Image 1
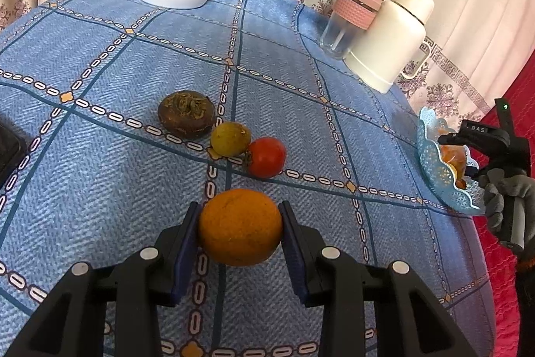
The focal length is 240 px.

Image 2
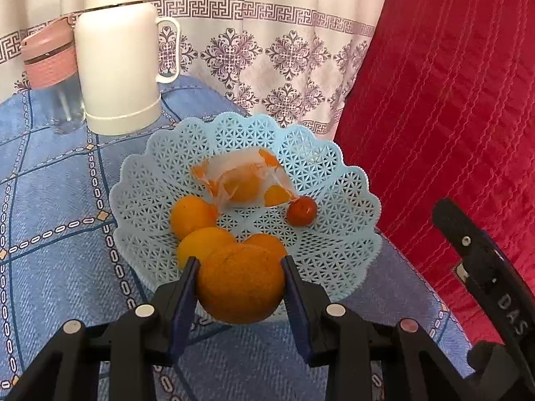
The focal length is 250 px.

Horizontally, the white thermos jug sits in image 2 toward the left.
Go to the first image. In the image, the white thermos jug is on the right.
